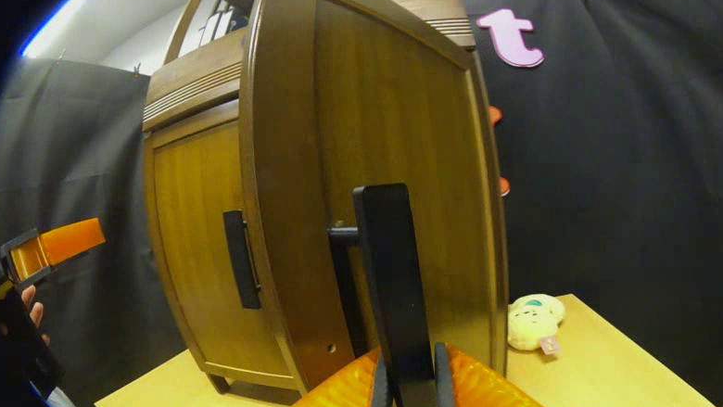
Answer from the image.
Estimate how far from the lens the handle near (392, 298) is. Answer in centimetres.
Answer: 11.0 cm
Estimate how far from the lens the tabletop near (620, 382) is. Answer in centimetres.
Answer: 27.5 cm
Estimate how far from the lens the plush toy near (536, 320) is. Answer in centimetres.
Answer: 53.4 cm
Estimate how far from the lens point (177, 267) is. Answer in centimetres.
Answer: 42.7 cm
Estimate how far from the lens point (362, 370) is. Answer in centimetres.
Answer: 11.0 cm
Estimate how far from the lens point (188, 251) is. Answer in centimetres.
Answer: 41.9 cm
